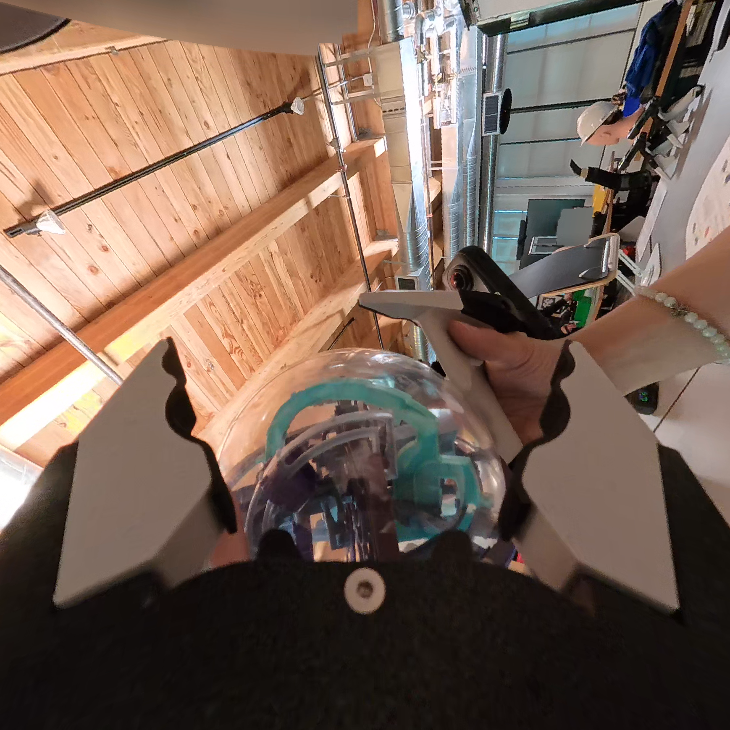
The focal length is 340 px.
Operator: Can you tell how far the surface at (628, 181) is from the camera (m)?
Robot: 3.99 metres.
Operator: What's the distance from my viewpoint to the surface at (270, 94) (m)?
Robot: 2.82 metres.
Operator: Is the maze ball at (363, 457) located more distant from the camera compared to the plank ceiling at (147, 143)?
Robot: Nope.
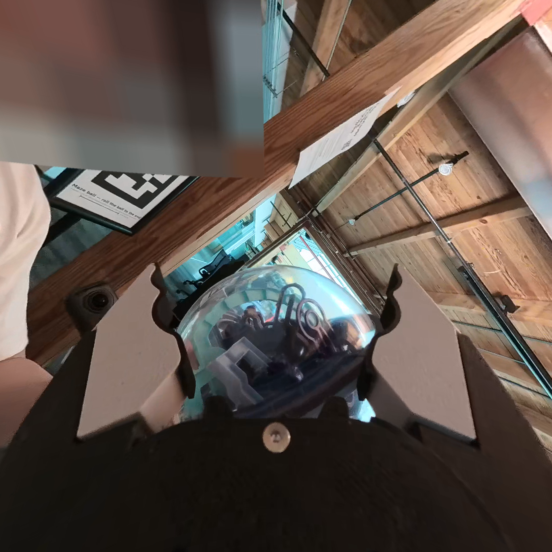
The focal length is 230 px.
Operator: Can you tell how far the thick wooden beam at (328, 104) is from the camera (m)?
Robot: 0.80 metres.
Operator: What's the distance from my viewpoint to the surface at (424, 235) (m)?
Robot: 2.98 metres.
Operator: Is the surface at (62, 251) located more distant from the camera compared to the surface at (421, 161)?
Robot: Nope.
